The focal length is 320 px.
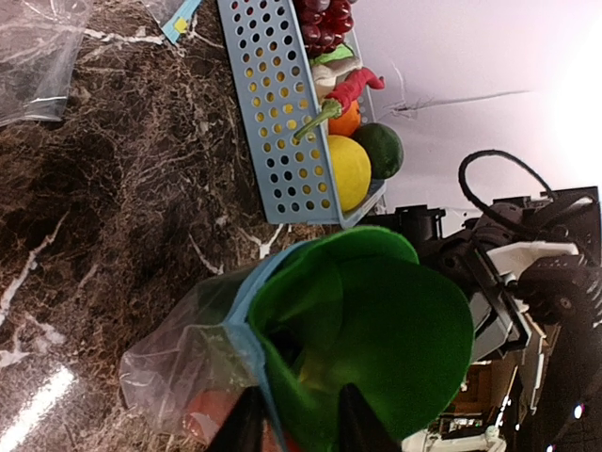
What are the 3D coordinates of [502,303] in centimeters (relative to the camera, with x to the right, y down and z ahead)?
(13.3, 4.8, 17.1)

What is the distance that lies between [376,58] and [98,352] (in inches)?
26.78

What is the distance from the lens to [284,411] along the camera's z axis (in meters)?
0.07

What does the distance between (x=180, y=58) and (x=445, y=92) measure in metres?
0.56

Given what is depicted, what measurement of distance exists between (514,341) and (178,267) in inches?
9.69

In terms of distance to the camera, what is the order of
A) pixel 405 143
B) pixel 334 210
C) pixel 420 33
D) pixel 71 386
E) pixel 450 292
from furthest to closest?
pixel 405 143
pixel 420 33
pixel 334 210
pixel 71 386
pixel 450 292

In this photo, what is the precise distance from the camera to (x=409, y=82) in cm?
60.2

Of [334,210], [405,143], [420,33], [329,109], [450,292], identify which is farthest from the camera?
[405,143]

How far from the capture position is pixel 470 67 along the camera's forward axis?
0.53 m

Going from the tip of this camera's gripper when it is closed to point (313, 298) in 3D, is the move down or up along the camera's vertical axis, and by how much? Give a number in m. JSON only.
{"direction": "up", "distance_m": 0.024}

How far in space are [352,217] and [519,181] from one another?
560 mm

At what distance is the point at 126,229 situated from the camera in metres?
0.19

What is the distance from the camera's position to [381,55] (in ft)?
1.94

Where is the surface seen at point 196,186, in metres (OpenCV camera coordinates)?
(-0.076, -0.032, 0.244)

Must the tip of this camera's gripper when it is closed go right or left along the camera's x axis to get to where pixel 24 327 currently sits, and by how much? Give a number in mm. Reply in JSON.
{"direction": "left", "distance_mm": 140}

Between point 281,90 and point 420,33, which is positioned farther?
point 420,33

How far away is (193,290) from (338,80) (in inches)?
9.53

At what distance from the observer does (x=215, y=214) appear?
0.860 ft

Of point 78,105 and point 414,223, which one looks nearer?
point 78,105

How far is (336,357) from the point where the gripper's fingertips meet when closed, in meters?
0.04

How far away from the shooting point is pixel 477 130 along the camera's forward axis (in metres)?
0.59

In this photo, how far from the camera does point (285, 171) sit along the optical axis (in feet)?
0.95

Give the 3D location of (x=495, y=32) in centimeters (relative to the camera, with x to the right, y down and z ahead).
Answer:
(40.1, -38.6, 47.1)

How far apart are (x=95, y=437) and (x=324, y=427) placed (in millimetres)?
167

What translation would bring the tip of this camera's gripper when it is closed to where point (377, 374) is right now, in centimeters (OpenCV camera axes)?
(3.3, 0.7, 2.9)

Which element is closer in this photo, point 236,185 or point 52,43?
point 52,43

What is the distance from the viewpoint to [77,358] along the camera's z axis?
0.14 metres
